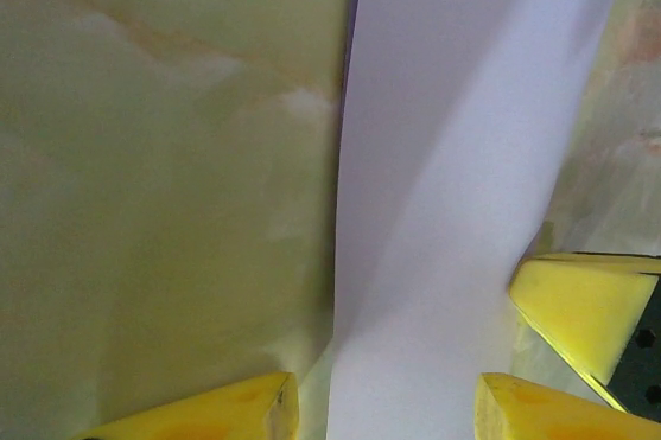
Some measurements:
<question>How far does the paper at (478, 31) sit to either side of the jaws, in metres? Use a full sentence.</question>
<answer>For the fingers to line up with the paper at (478, 31), the hand should shift 0.021 m to the right.</answer>
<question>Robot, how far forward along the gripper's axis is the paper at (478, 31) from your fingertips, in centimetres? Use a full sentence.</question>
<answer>Projected onto the approach axis, the distance from the fingertips to the paper at (478, 31) comes to 4.9 cm.</answer>
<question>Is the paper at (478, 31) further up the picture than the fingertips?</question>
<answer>Yes.</answer>
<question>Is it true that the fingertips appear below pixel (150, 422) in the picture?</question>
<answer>No.</answer>
